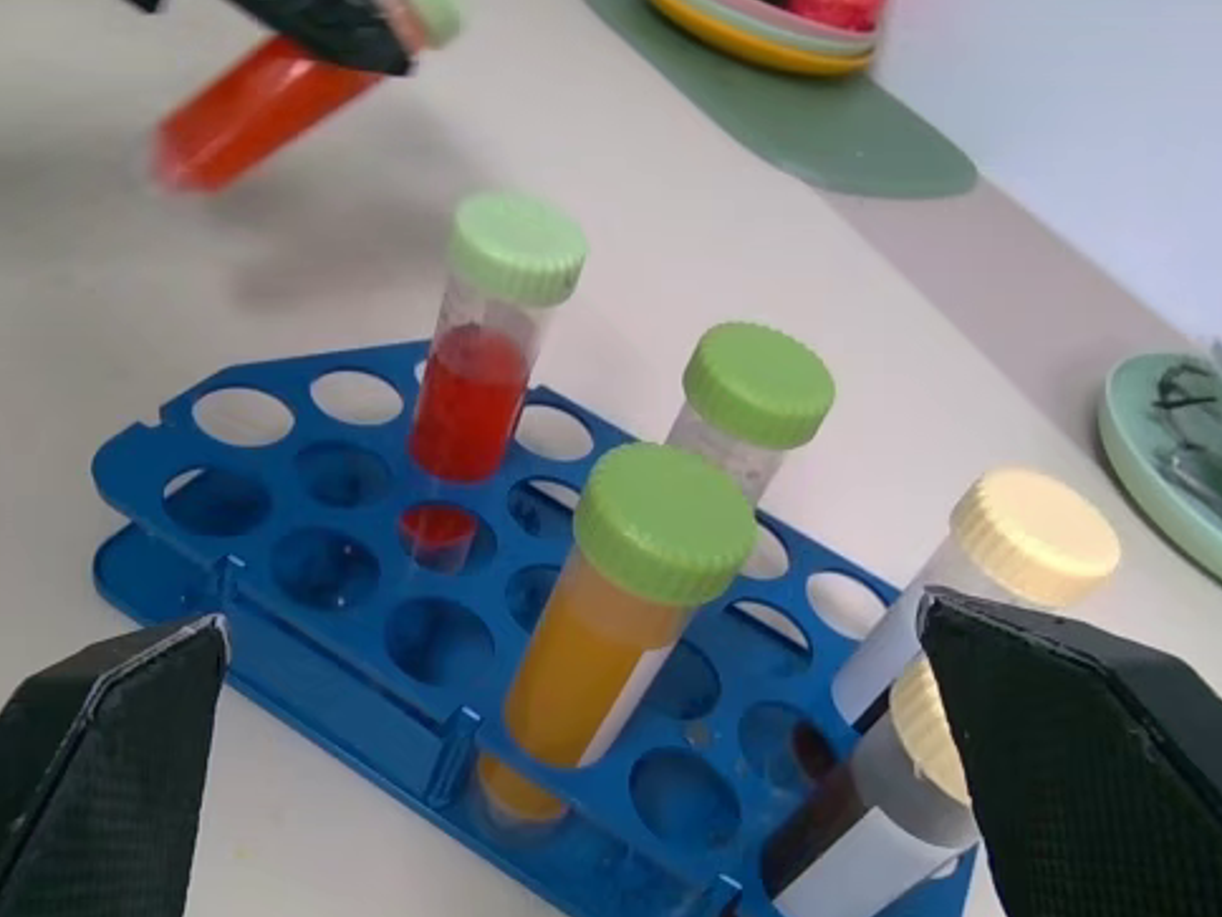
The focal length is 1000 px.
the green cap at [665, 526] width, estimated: 33 mm.
